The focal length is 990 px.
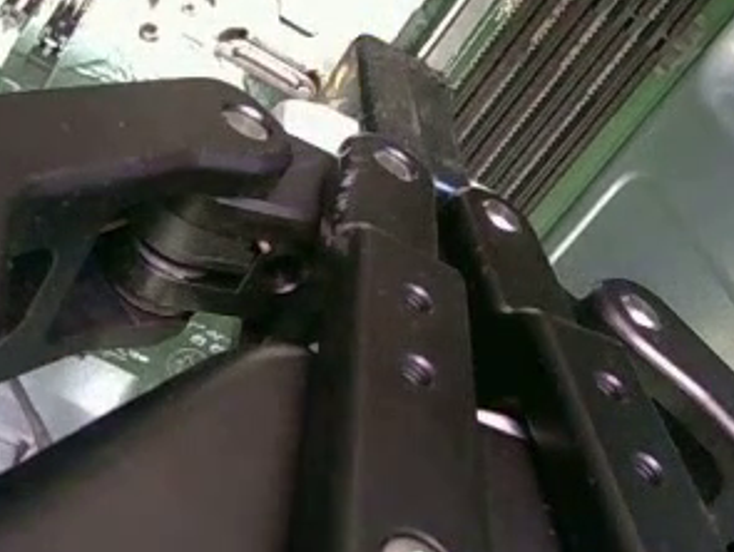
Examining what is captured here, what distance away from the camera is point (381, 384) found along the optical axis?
0.082 metres

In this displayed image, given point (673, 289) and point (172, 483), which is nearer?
point (172, 483)

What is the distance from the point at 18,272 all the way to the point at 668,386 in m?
0.072

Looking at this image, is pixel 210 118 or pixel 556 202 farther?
pixel 556 202

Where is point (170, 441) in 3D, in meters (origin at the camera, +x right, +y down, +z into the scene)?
(-0.015, 0.012, 0.075)

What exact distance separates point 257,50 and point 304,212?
130 mm

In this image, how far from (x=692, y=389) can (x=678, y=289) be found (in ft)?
0.374

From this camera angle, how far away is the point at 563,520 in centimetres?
8.7

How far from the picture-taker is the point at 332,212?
4.43 inches

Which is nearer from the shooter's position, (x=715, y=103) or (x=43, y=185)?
(x=43, y=185)

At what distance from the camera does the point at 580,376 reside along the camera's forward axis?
0.318 ft

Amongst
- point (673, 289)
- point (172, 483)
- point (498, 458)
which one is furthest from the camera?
point (673, 289)

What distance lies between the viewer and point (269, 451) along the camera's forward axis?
0.260 ft

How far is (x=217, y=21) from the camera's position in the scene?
23.1 cm

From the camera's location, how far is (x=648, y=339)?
119 millimetres

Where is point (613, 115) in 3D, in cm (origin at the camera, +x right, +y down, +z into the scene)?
(6.3, -4.1, 25.3)

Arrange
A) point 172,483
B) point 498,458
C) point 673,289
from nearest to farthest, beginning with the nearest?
point 172,483 → point 498,458 → point 673,289

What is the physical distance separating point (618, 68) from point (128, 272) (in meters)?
0.174

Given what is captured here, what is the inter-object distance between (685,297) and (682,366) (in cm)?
10.9

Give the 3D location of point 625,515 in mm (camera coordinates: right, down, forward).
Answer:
(20, 19, 81)

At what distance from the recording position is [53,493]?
6.6cm

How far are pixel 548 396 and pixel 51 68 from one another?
0.170 m

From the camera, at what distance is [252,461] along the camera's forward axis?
0.077m
